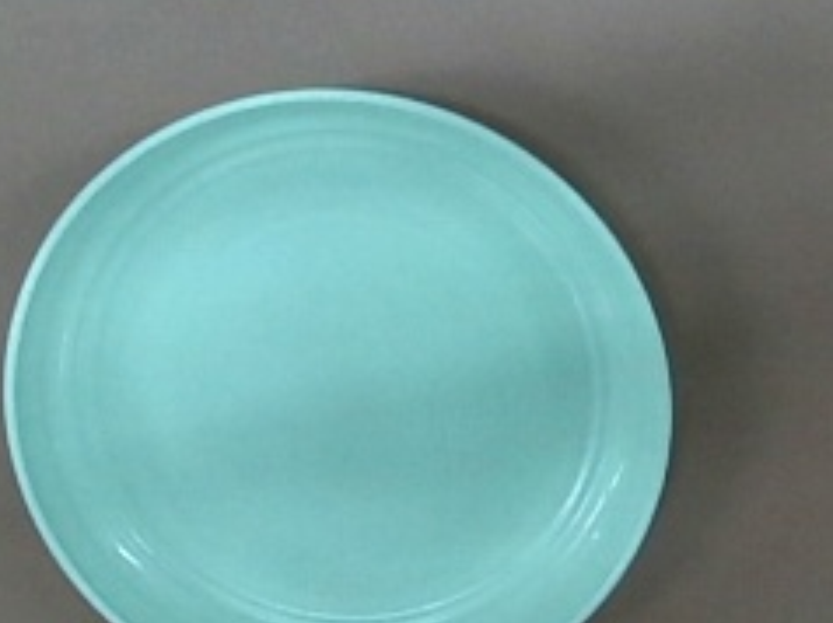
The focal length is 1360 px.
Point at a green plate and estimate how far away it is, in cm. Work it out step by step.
Pixel: (337, 390)
Opposite edges: (5, 402), (670, 402)
Span in pixels = 670 - 5 = 665 px
Real span ≈ 19.9 cm
Depth = focal length * real span / span in pixels = 1360 * 19.9 / 665 = 40.7 cm
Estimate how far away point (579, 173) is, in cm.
40.6
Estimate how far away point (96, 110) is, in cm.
40.1
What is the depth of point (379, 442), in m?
0.427
